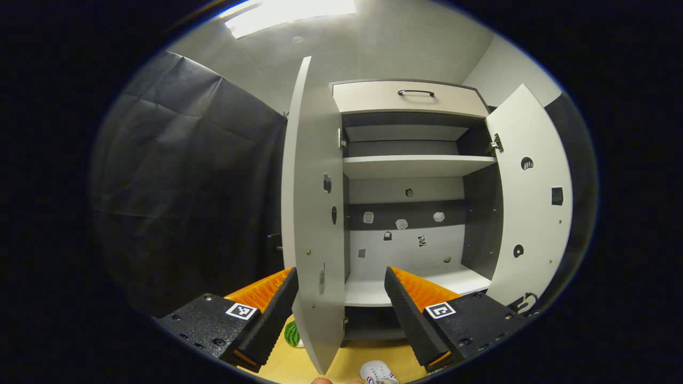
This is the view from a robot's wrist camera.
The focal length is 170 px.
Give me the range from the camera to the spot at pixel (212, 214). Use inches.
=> About 19.9 inches
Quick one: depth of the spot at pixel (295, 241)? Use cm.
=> About 17.3 centimeters
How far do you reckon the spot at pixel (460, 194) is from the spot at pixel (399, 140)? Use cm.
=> About 34.8 centimeters
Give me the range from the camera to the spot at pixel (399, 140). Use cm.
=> About 63.8 centimeters
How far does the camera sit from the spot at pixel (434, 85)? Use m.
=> About 0.410 meters
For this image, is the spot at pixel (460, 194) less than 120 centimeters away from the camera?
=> Yes
